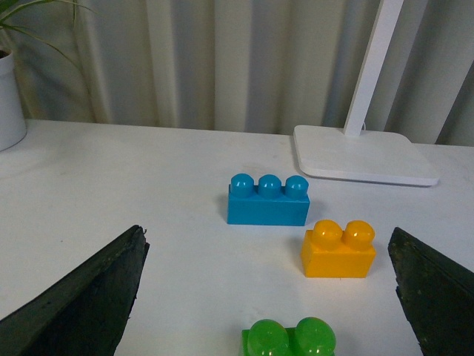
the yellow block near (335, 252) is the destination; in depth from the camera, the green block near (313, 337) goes farther
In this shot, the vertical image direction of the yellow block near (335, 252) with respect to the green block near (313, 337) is up.
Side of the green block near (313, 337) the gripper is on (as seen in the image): left
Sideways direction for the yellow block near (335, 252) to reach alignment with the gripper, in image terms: left.
